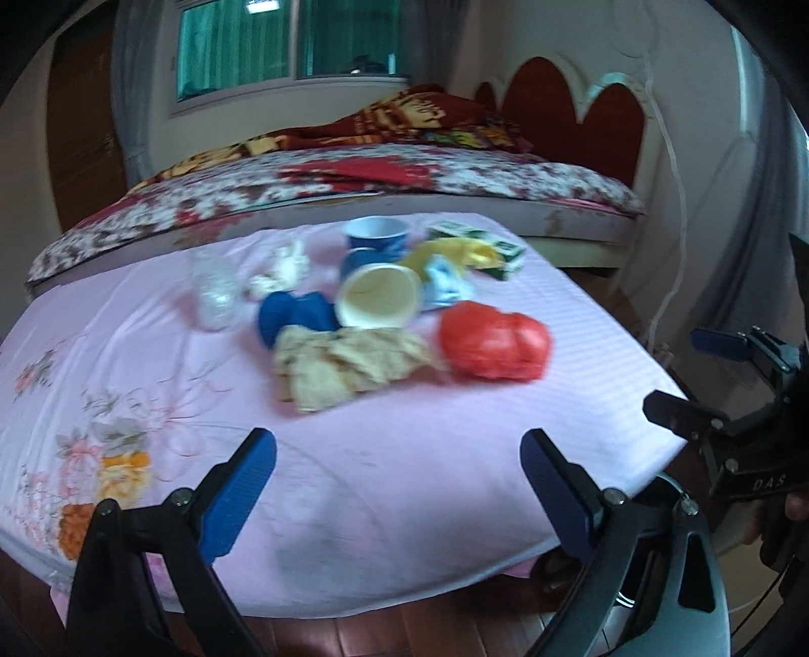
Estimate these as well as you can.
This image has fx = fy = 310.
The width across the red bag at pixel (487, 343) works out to 49 mm.
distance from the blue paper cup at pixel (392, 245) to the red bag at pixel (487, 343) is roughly 199 mm
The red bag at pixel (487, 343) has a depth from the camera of 203 mm.
